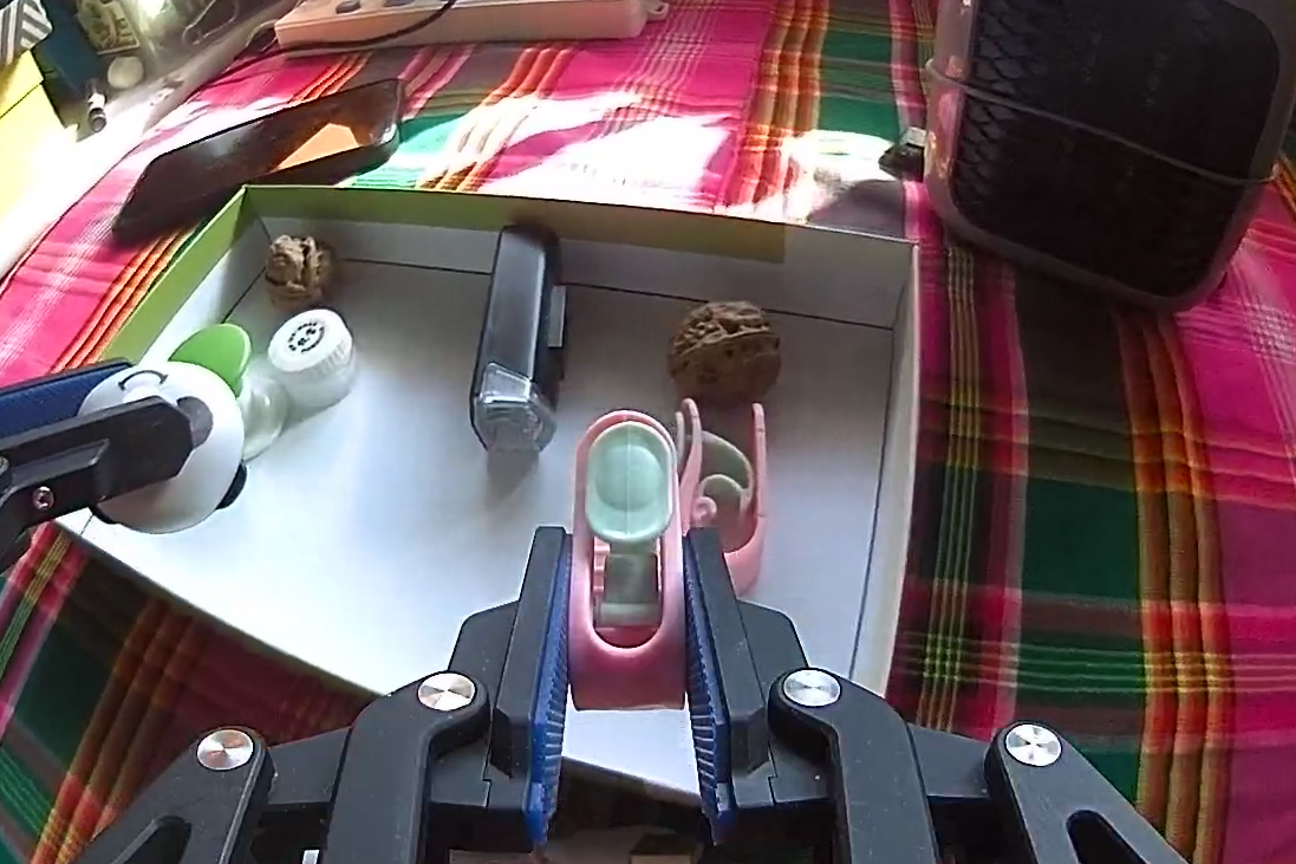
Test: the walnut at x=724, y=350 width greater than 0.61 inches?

Yep.

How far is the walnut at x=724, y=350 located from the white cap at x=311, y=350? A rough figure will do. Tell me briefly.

Approximately 5 inches.

